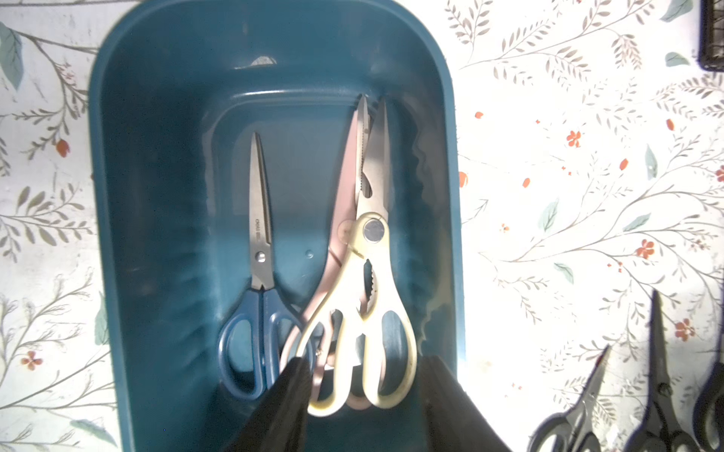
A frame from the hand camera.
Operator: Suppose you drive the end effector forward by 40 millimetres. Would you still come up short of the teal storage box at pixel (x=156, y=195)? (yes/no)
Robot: Yes
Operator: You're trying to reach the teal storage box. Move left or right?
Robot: Left
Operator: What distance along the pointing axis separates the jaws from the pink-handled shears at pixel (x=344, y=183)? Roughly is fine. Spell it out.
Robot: One hundred eight millimetres
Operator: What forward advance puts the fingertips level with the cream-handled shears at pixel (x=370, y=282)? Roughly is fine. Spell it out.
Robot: Seventy-seven millimetres
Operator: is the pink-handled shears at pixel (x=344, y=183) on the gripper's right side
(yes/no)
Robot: No
